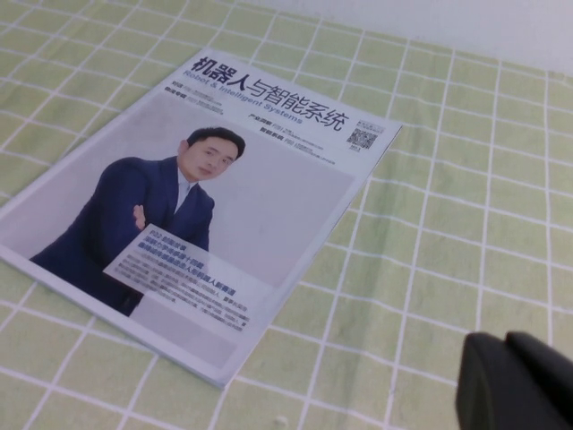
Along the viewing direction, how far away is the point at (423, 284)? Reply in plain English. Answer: The depth is 382 millimetres.
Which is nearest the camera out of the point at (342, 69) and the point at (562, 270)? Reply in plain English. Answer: The point at (562, 270) is nearer.
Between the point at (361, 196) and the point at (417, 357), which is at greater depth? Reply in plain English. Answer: My answer is the point at (361, 196).
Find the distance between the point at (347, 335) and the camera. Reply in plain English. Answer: That's 352 millimetres.
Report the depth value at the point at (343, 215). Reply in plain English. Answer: Close to 417 millimetres.
